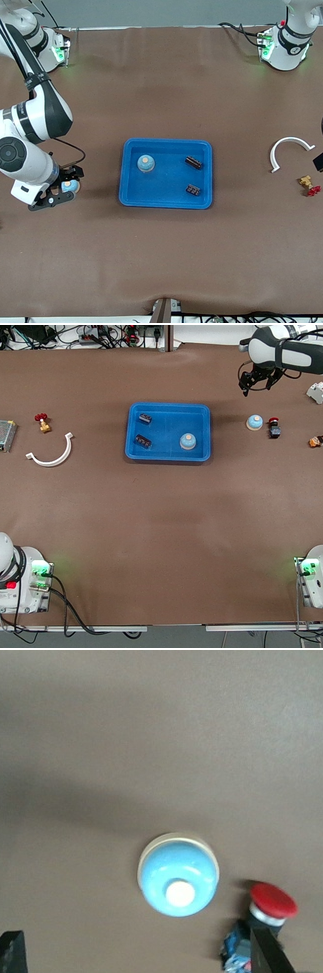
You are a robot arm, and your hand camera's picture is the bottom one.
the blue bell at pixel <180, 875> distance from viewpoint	27 cm
